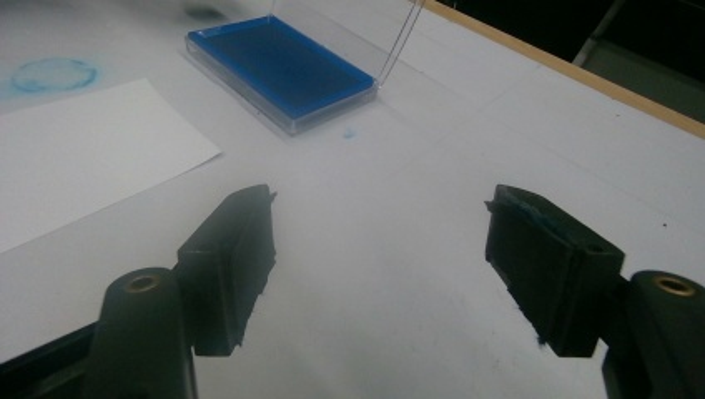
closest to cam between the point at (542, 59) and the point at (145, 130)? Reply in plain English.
The point at (145, 130), it seems.
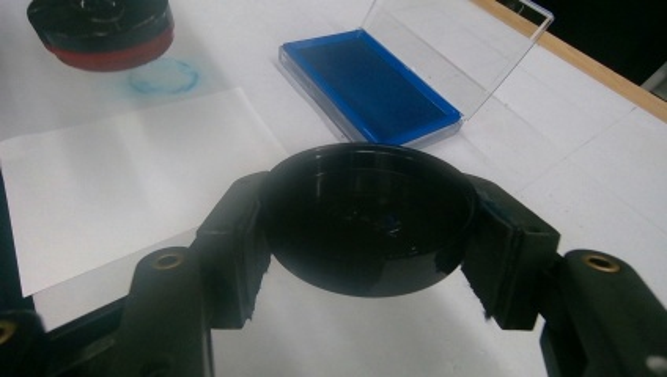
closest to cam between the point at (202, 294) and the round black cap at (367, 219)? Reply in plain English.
The point at (202, 294), it seems.
